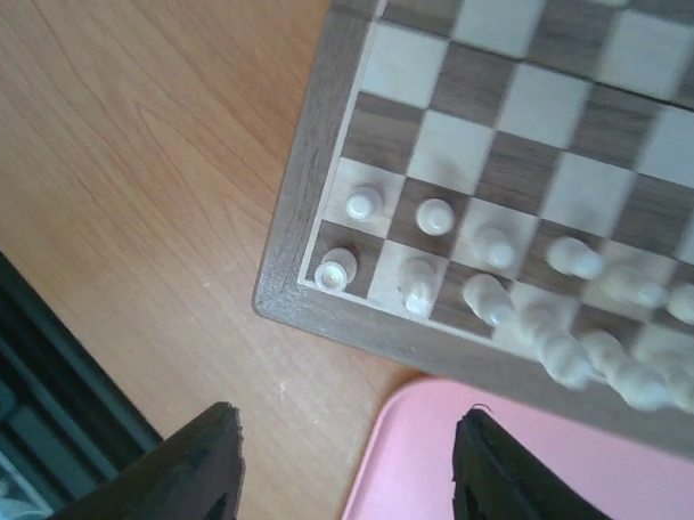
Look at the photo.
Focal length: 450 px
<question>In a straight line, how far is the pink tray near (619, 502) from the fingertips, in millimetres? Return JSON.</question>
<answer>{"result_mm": 222}</answer>
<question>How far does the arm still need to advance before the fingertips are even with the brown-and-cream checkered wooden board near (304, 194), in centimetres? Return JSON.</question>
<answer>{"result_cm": 13}</answer>
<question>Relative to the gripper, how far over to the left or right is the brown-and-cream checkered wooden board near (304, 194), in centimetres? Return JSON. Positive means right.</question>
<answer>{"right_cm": -2}</answer>
